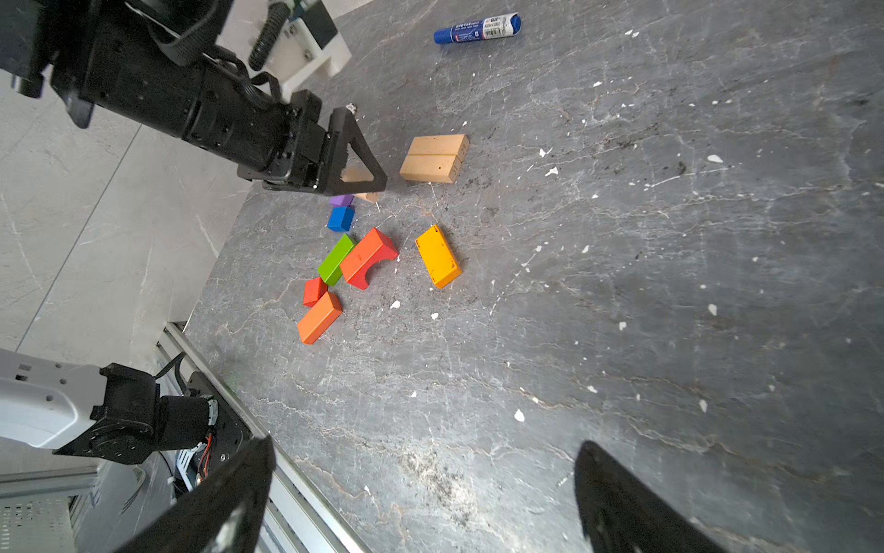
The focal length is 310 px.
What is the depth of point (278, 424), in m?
0.375
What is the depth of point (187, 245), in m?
0.653
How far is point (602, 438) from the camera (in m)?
0.206
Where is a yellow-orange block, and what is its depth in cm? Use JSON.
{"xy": [440, 261], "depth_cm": 30.6}
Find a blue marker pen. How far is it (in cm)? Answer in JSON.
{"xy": [504, 26], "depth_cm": 36.0}
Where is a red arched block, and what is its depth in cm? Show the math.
Location: (375, 248)
Opposite edges: (347, 281), (388, 238)
Apparent size = sqrt((388 - 347)**2 + (281 - 238)**2) = 59 px
Physical size ~ 6.6 cm
Distance from the camera = focal length * physical size / apparent size = 310 * 6.6 / 59 = 34.7 cm
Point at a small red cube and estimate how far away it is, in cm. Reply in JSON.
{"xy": [314, 291], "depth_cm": 39.6}
